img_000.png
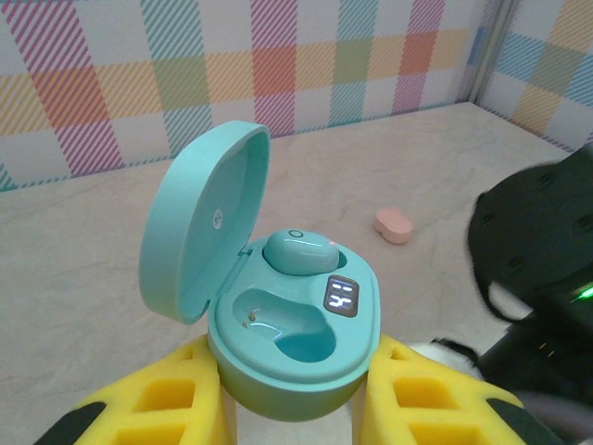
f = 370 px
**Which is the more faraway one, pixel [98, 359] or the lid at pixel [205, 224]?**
pixel [98, 359]

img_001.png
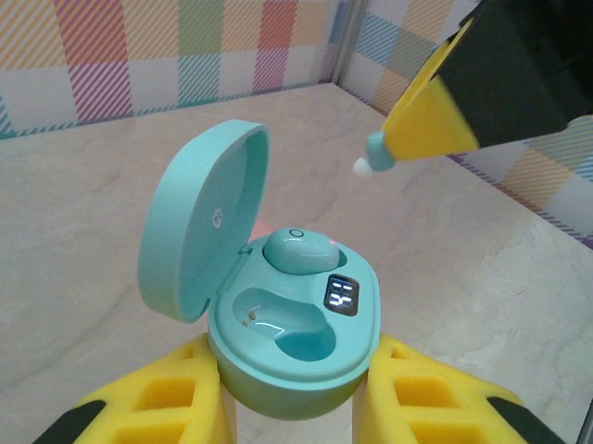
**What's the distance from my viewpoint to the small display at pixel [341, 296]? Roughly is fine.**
around 9 centimeters

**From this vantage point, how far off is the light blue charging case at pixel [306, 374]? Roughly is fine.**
around 7 centimeters

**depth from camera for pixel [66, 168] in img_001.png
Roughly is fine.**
around 48 centimeters

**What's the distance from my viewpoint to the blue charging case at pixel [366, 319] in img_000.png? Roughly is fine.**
around 9 centimeters

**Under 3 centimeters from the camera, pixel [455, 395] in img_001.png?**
no

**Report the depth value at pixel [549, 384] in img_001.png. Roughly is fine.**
around 40 centimeters

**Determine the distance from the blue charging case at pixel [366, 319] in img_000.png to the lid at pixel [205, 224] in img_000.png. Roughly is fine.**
around 4 centimeters

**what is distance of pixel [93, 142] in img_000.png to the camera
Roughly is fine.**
around 62 centimeters

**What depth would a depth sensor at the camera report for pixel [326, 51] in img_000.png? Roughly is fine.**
around 71 centimeters

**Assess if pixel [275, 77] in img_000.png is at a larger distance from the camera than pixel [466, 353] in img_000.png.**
yes

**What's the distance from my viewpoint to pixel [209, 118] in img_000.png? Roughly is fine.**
around 69 centimeters

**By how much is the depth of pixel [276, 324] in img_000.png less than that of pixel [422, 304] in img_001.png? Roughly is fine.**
35 centimeters

